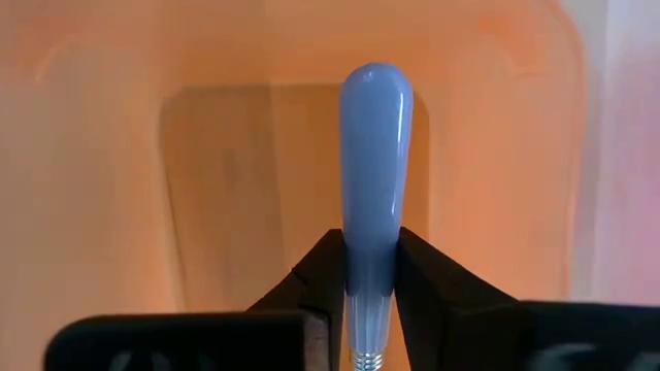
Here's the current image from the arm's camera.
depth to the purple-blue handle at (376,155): 8.0 centimeters
